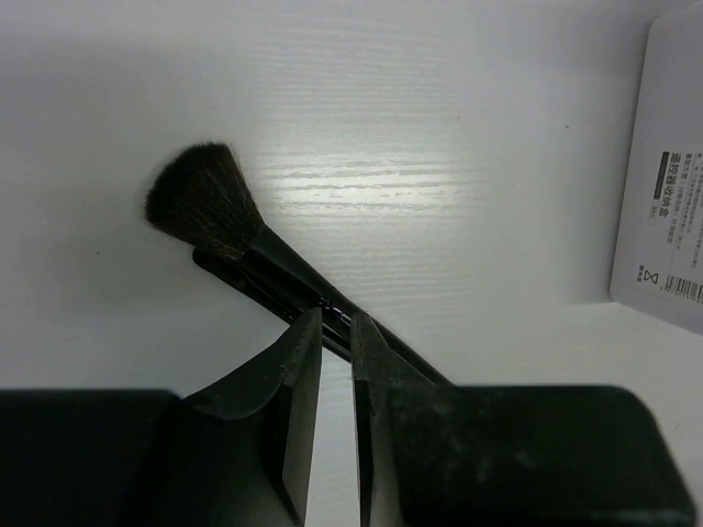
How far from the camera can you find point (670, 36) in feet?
0.621

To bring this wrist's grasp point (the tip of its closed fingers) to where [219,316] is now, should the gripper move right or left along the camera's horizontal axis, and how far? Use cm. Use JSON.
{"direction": "left", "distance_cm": 4.8}

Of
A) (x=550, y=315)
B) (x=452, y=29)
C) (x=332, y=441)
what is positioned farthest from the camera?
(x=550, y=315)

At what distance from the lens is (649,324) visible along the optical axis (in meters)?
0.244

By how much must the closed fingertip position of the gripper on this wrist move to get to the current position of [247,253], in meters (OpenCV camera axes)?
(-0.035, -0.023, 0.016)

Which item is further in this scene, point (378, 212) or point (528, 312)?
point (528, 312)

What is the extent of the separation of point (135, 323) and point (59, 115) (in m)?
0.077

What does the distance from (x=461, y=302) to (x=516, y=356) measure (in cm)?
4.7

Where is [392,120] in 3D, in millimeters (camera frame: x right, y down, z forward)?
(15, -59, 176)

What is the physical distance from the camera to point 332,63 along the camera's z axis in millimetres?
164

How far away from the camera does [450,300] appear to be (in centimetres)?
20.2

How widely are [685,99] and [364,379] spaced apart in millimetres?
195

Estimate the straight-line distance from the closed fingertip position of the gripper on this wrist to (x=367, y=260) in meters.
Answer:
0.044

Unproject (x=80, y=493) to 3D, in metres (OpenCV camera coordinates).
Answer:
(-0.019, 0.016, 0.029)

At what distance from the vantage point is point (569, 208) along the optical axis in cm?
21.0

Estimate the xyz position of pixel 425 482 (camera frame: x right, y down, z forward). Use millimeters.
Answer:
(5, 15, 30)

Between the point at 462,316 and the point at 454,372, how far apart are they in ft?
0.095

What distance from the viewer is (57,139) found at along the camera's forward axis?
0.144m

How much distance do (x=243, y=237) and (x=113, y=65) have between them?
0.072m

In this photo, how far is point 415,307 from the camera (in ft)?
0.649

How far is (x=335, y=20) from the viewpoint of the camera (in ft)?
0.528

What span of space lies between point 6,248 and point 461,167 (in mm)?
176

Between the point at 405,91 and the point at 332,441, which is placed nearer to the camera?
the point at 405,91

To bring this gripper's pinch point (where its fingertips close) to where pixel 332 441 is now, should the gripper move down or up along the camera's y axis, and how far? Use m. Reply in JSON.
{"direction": "down", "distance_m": 0.065}

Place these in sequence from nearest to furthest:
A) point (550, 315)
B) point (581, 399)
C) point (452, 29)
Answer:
point (581, 399) → point (452, 29) → point (550, 315)

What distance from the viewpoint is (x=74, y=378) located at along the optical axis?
162 mm
